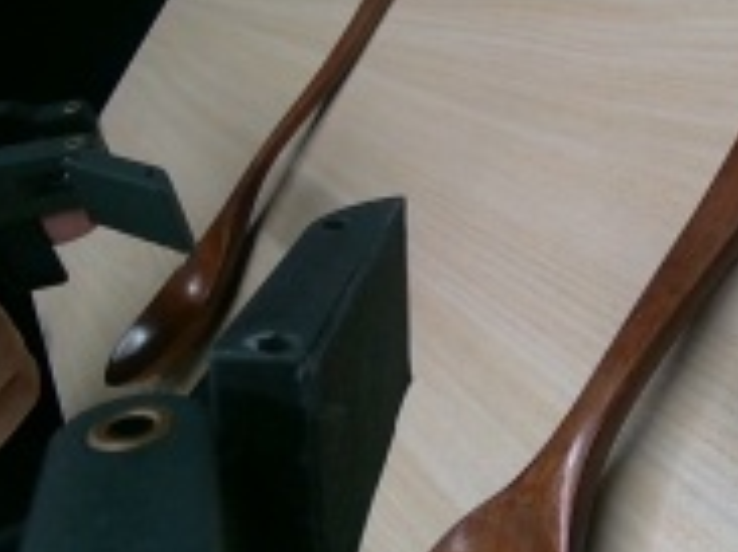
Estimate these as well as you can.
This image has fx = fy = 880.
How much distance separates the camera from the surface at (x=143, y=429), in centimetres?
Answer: About 7.4 cm.
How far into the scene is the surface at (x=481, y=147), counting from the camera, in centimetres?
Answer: About 23.0 cm.
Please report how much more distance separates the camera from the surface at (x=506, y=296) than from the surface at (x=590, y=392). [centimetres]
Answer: About 4.8 cm.
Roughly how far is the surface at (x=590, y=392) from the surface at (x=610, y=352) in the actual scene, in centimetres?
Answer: About 0.8 cm.
